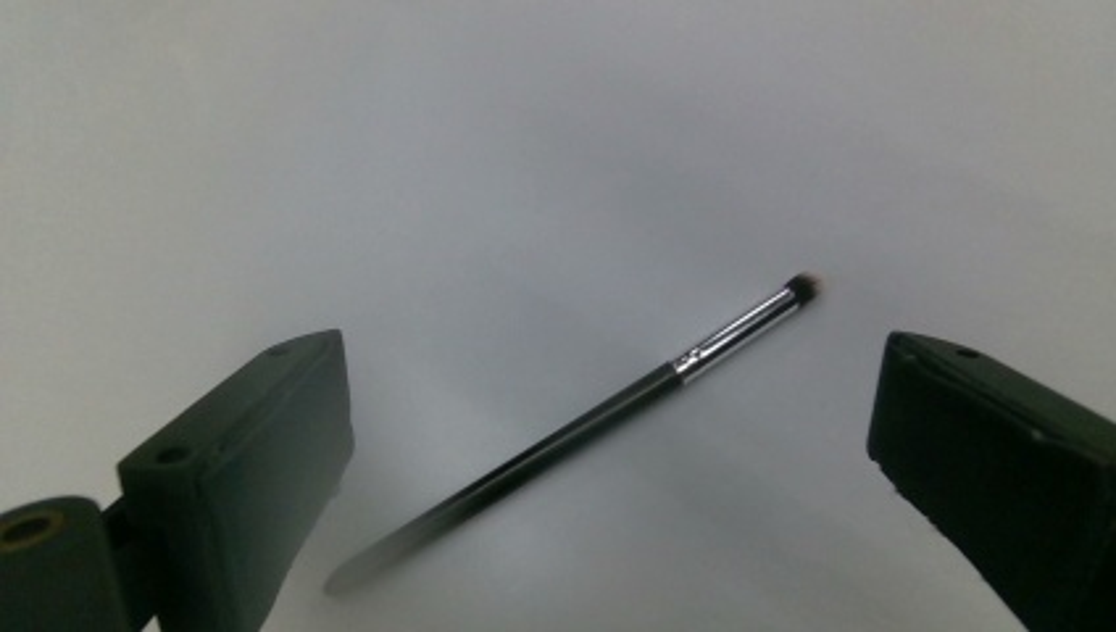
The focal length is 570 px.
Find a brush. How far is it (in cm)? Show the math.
Pixel: (593, 422)
Edge pixels: (329, 590), (817, 282)
Apparent size = √((817 - 329)² + (590 - 282)²) = 577 px
Actual size ≈ 15.4 cm
Depth = focal length × actual size / apparent size = 570 × 15.4 / 577 = 15.2 cm
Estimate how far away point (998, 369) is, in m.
0.077
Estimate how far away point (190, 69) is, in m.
0.206
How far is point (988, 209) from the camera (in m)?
0.173
